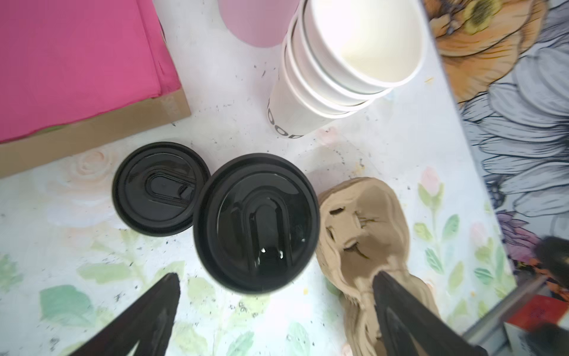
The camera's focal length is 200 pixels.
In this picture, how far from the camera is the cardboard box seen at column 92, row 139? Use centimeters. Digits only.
19.4
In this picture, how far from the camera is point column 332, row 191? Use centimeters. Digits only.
21.7
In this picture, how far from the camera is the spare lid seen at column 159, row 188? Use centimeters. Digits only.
19.2
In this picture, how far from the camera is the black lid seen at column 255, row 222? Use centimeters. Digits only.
13.2
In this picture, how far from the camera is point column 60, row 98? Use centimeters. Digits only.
17.4
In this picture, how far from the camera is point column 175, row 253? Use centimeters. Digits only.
22.0
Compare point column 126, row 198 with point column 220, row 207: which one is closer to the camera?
point column 220, row 207
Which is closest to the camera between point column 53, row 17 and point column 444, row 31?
point column 53, row 17
